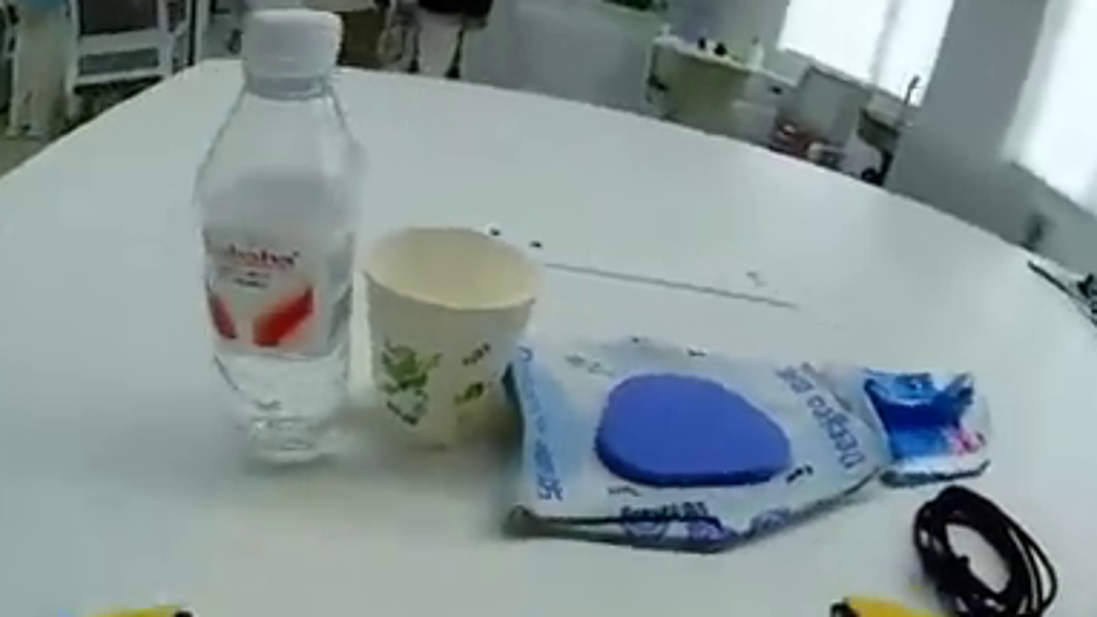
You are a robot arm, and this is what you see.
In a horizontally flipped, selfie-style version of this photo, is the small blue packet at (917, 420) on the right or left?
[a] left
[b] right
a

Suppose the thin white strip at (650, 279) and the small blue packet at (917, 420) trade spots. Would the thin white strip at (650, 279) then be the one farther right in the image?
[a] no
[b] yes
b

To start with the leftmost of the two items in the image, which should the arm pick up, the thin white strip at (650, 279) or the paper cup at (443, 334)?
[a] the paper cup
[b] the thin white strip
a

